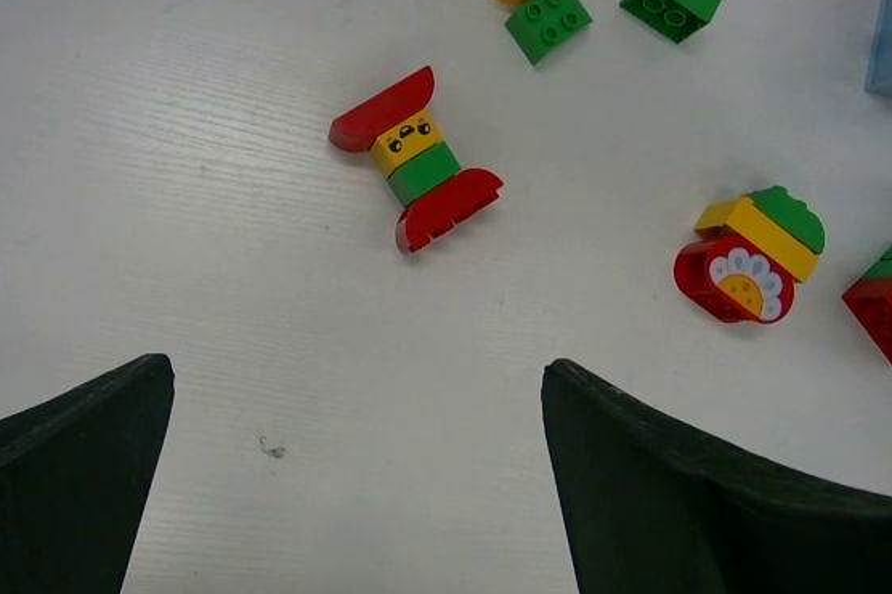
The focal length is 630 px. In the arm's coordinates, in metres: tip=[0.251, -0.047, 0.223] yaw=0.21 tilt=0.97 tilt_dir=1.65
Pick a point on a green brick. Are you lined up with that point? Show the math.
Green brick: at (433, 167)
Going straight down, the gripper lands at: (299, 355)
Gap right in the image ≈ 0.069 m
Gap up in the image ≈ 0.102 m
Image right, in the arm's axes = (cos(yaw), sin(yaw)) = (cos(0.21), sin(0.21)) = (0.978, 0.208)
Image up, in the arm's axes = (-sin(yaw), cos(yaw)) = (-0.208, 0.978)
Move = gap right × image right + gap up × image up = 0.069 × (0.978, 0.208) + 0.102 × (-0.208, 0.978) = (0.046, 0.114) m
Target = tip + move = (0.251, -0.047) + (0.046, 0.114) = (0.297, 0.067) m
Length of the move = √(0.046² + 0.114²) = 0.123 m
Lined up (within 0.02 m)? 0.123 ≥ 0.02, so no
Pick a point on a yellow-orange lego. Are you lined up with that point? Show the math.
Yellow-orange lego: at (416, 135)
Going straight down, the gripper lands at: (299, 355)
Gap right in the image ≈ 0.059 m
Gap up in the image ≈ 0.119 m
Image right, in the arm's axes = (cos(yaw), sin(yaw)) = (cos(0.21), sin(0.21)) = (0.978, 0.208)
Image up, in the arm's axes = (-sin(yaw), cos(yaw)) = (-0.208, 0.978)
Move = gap right × image right + gap up × image up = 0.059 × (0.978, 0.208) + 0.119 × (-0.208, 0.978) = (0.033, 0.129) m
Target = tip + move = (0.251, -0.047) + (0.033, 0.129) = (0.284, 0.082) m
Length of the move = √(0.033² + 0.129²) = 0.133 m
Lined up (within 0.02 m)? 0.133 ≥ 0.02, so no
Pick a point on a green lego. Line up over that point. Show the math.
Green lego: at (554, 15)
Going straight down, the gripper lands at: (299, 355)
Gap right in the image ≈ 0.145 m
Gap up in the image ≈ 0.199 m
Image right, in the arm's axes = (cos(yaw), sin(yaw)) = (cos(0.21), sin(0.21)) = (0.978, 0.208)
Image up, in the arm's axes = (-sin(yaw), cos(yaw)) = (-0.208, 0.978)
Move = gap right × image right + gap up × image up = 0.145 × (0.978, 0.208) + 0.199 × (-0.208, 0.978) = (0.100, 0.225) m
Target = tip + move = (0.251, -0.047) + (0.100, 0.225) = (0.351, 0.178) m
Length of the move = √(0.100² + 0.225²) = 0.246 m
Lined up before the move (within 0.02 m)? 0.246 ≥ 0.02, so no
